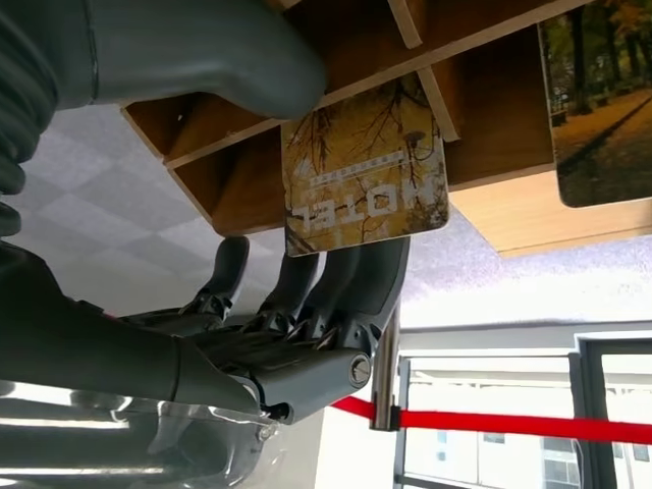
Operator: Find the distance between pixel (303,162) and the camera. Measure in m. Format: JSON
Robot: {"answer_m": 0.116}
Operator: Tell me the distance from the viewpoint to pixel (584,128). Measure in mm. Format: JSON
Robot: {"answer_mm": 79}
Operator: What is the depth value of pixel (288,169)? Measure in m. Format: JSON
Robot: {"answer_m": 0.119}
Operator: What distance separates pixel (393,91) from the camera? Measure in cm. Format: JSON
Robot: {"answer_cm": 10.3}
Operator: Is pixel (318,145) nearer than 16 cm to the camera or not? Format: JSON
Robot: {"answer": true}
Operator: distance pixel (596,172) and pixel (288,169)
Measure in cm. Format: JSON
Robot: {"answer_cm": 6.9}
